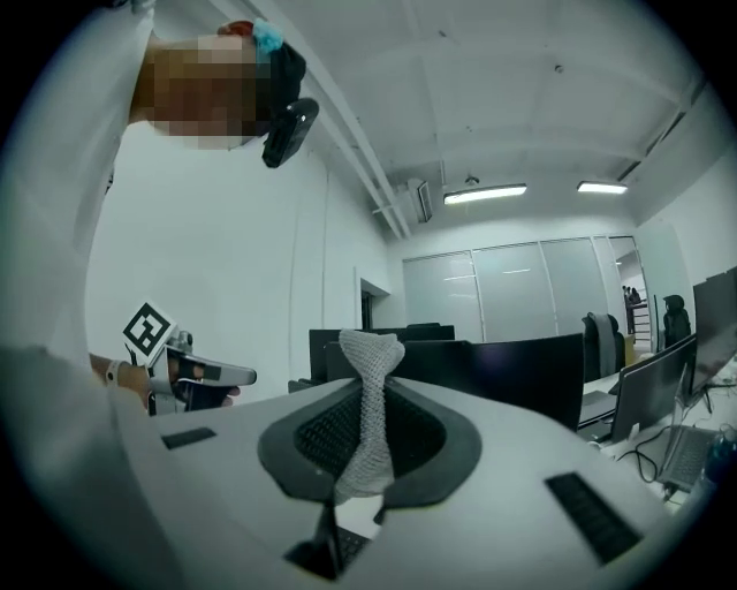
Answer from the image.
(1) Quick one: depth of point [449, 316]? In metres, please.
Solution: The estimated depth of point [449, 316] from the camera is 2.603 metres.
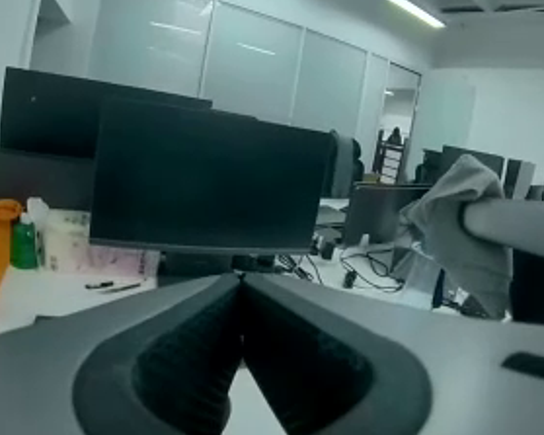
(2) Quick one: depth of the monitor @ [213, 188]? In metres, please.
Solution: The estimated depth of the monitor @ [213, 188] from the camera is 0.643 metres.
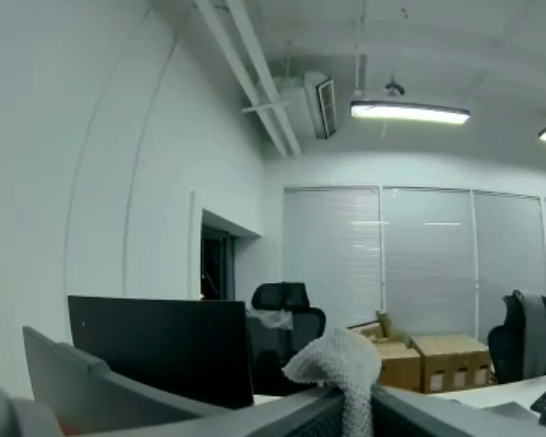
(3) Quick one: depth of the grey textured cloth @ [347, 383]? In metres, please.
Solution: The estimated depth of the grey textured cloth @ [347, 383] from the camera is 0.075 metres.
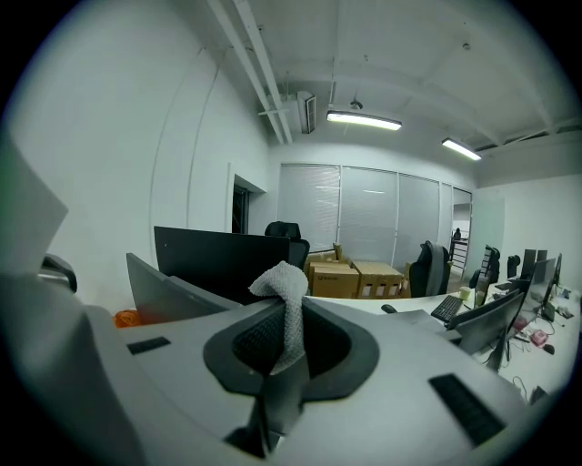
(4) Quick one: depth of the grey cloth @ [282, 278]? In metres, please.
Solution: The estimated depth of the grey cloth @ [282, 278] from the camera is 0.104 metres.
